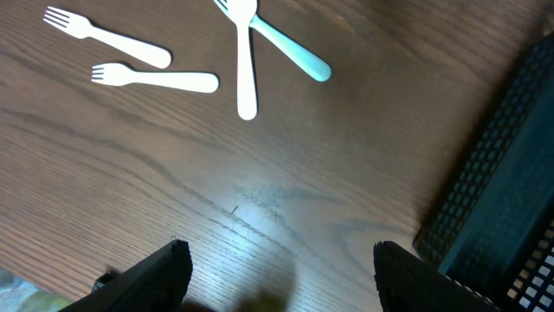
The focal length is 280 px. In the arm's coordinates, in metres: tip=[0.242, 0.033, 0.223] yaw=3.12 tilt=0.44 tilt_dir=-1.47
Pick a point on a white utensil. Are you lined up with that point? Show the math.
White utensil: pixel (72, 22)
Spot straight below the gripper: (289, 181)
Error right in the picture ≈ -0.268 m
Error up in the picture ≈ 0.189 m
Picture right, in the arm's axes = (cos(yaw), sin(yaw)) = (cos(3.12), sin(3.12)) = (-1.000, 0.022)
Picture up, in the arm's axes = (-sin(yaw), cos(yaw)) = (-0.022, -1.000)
Move = error right × picture right + error up × picture up = -0.268 × (-1.000, 0.022) + 0.189 × (-0.022, -1.000) = (0.264, -0.195) m
Target = tip + move = (0.242, 0.033) + (0.264, -0.195) = (0.506, -0.162) m
Distance to move = √(0.264² + (-0.195)²) = 0.328 m
Lined up (within 0.02 m)? 0.328 ≥ 0.02, so no
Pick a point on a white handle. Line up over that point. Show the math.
White handle: pixel (306, 60)
Spot straight below the gripper: (289, 181)
Error right in the picture ≈ 0.018 m
Error up in the picture ≈ 0.139 m
Picture right, in the arm's axes = (cos(yaw), sin(yaw)) = (cos(3.12), sin(3.12)) = (-1.000, 0.022)
Picture up, in the arm's axes = (-sin(yaw), cos(yaw)) = (-0.022, -1.000)
Move = error right × picture right + error up × picture up = 0.018 × (-1.000, 0.022) + 0.139 × (-0.022, -1.000) = (-0.021, -0.139) m
Target = tip + move = (0.242, 0.033) + (-0.021, -0.139) = (0.221, -0.106) m
Distance to move = √((-0.021)² + (-0.139)²) = 0.141 m
Lined up to begin with (within 0.02 m)? 0.141 ≥ 0.02, so no
